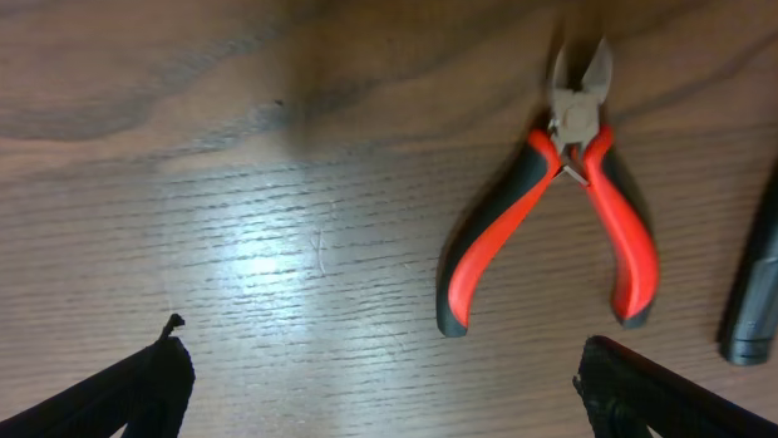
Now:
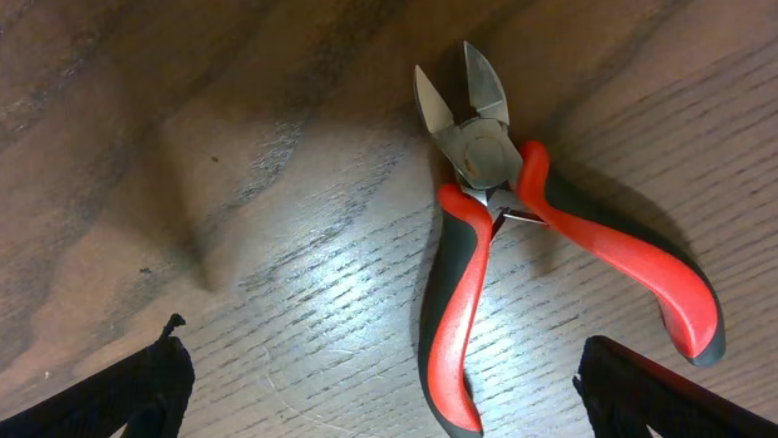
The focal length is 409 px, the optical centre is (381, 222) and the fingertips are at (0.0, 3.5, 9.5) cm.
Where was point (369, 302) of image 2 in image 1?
[430, 201]
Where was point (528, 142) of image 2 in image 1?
[606, 124]
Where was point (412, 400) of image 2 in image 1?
[420, 296]
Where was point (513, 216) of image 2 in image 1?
[570, 170]
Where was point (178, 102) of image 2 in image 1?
out of view
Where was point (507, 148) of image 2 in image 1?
[593, 121]
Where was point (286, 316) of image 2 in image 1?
[363, 187]
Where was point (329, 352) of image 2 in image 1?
[377, 230]
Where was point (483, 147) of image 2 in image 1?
[579, 113]
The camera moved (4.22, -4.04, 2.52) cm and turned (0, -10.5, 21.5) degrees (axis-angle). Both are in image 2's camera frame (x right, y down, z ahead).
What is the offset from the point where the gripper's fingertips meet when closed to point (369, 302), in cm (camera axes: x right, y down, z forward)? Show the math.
Same point in image 1: (430, 201)
Lens distortion: small
Without the rotation = (430, 201) rotated by (0, 10.5, -21.5) degrees = (495, 169)
Disparity in y = 169 - 302 = -133 px
Pixels from centre = 169 - 222 = -53 px
Depth = (focal length × move down - pixels from centre × move ahead) / disparity = (409 × (-4.04) - (-53) × 2.52) / (-133) = (-1652.36 - (-133.56)) / (-133) = -1518.8 / (-133) = 11.4 cm
Right of the camera = (x - centre x) × depth / focal length = (369 - 381) × 11.4 / 409 = -0.3 cm
Down from the camera = (y - centre y) × depth / focal length = (302 - 222) × 11.4 / 409 = 2.2 cm
Offset = (right, down, depth) - fingertips = (-0.3, 2.2, 11.4) - (0.0, 3.5, 9.5) = (-0.3, -1.3, 1.9) cm
Between the fingers? no
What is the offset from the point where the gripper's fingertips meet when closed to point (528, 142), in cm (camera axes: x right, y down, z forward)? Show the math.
Same point in image 1: (606, 124)
Lens distortion: small
Without the rotation = (606, 124) rotated by (0, 10.5, -21.5) degrees = (653, 13)
Disparity in y = 13 - 142 = -129 px
Pixels from centre = 13 - 222 = -209 px
Depth = (focal length × move down - pixels from centre × move ahead) / disparity = (409 × (-4.04) - (-209) × 2.52) / (-129) = (-1652.36 - (-526.68)) / (-129) = -1125.68 / (-129) = 8.7 cm
Right of the camera = (x - centre x) × depth / focal length = (528 - 381) × 8.7 / 409 = 3.1 cm
Down from the camera = (y - centre y) × depth / focal length = (142 - 222) × 8.7 / 409 = -1.7 cm
Offset = (right, down, depth) - fingertips = (3.1, -1.7, 8.7) - (0.0, 3.5, 9.5) = (3.1, -5.2, -0.8) cm
Between the fingers? no
